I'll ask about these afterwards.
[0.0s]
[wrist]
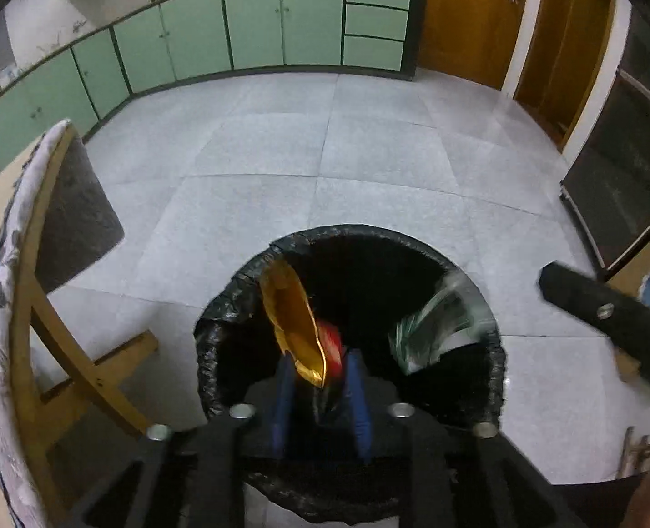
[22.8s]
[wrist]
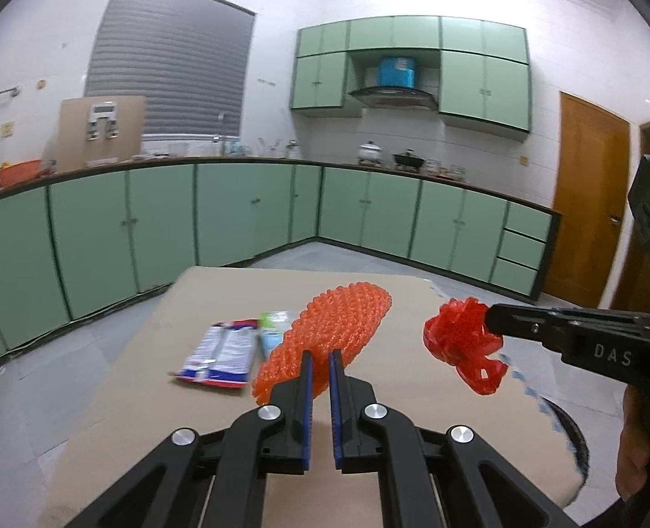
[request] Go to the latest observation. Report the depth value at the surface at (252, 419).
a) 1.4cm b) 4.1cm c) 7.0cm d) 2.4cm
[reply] c
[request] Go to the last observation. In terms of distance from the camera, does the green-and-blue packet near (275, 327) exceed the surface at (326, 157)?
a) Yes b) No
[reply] b
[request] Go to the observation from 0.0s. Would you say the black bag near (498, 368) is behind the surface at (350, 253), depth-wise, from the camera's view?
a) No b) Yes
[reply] a
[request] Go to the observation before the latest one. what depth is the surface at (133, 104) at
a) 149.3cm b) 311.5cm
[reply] a
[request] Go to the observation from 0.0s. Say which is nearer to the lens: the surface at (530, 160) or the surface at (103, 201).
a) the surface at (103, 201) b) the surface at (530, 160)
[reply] a
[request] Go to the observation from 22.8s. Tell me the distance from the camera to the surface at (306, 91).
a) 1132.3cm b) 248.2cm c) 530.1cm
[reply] b
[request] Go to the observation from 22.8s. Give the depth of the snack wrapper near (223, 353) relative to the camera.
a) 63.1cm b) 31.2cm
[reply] b
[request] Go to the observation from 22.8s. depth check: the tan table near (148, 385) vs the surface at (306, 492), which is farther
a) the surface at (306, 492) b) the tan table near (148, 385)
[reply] b
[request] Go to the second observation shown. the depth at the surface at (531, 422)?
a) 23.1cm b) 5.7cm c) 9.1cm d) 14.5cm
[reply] a
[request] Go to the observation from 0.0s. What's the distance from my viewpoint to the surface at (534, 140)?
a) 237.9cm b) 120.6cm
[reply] b
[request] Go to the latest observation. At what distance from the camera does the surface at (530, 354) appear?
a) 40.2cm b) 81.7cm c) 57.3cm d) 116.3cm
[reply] d
